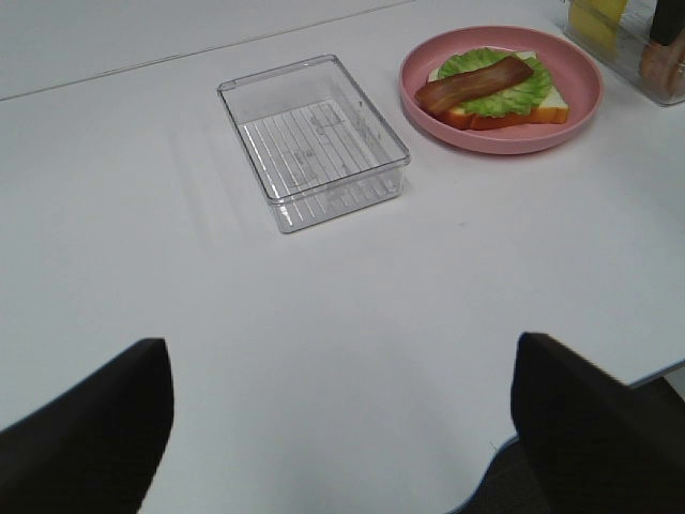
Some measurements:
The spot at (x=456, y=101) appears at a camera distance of 0.537 m.
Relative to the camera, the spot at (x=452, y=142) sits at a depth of 0.526 m.
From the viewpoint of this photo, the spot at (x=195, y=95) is 0.620 m away.
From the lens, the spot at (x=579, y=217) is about 0.470 m away.
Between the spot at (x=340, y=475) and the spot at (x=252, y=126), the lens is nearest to the spot at (x=340, y=475).
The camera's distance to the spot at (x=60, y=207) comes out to 0.508 m.
